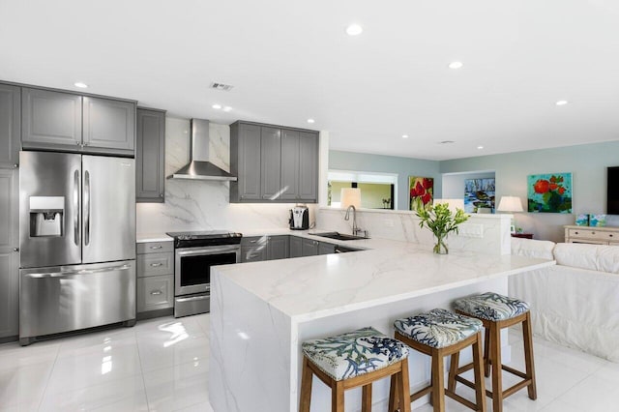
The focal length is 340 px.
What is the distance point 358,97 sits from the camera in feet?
11.7

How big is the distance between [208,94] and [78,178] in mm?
1493

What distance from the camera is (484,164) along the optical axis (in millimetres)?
7871

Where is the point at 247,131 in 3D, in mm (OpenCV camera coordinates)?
(-846, -1016, 4609)

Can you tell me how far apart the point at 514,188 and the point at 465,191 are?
5.72ft

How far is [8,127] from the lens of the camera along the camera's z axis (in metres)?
3.11

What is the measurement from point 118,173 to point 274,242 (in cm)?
199

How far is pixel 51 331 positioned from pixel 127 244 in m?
1.00

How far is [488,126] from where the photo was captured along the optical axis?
4863 millimetres

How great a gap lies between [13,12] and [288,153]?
3.32m

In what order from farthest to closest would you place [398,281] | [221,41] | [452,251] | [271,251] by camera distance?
[271,251] > [452,251] > [221,41] > [398,281]

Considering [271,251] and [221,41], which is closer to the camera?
[221,41]

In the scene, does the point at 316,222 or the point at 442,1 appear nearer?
the point at 442,1

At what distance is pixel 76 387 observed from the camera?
2432mm

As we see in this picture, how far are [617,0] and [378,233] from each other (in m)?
2.68

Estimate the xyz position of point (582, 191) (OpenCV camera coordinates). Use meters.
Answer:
(5.06, -0.26, 6.30)

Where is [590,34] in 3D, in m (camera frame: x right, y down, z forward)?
(1.81, -1.11, 2.19)

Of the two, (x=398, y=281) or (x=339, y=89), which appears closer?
(x=398, y=281)

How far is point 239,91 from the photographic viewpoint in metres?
3.37

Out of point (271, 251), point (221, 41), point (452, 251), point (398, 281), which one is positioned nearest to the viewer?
point (398, 281)

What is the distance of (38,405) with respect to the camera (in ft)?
7.25

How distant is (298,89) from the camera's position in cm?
331

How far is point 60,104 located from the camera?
3.30m
